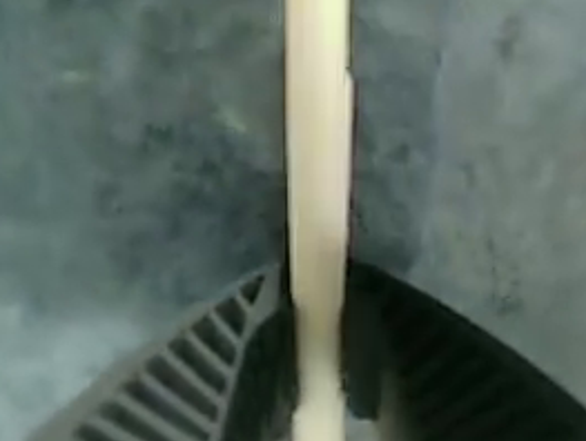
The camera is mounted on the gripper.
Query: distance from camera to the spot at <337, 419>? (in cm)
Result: 13.0 cm
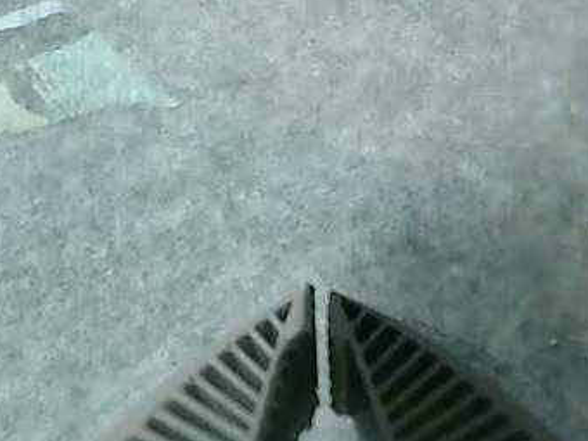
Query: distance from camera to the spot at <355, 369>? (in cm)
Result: 10.8 cm
